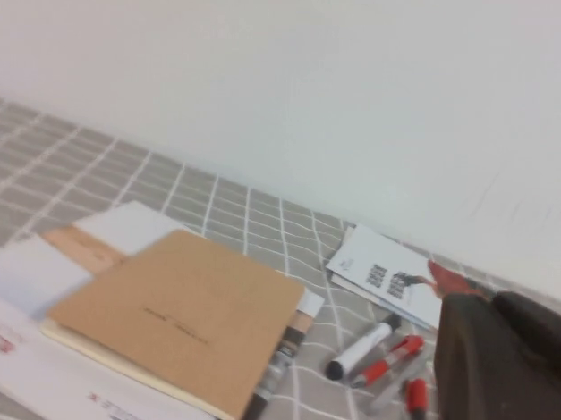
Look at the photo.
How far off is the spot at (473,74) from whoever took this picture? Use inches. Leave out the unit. 28.3
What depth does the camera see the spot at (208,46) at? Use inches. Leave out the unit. 27.8
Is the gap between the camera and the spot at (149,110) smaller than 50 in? Yes
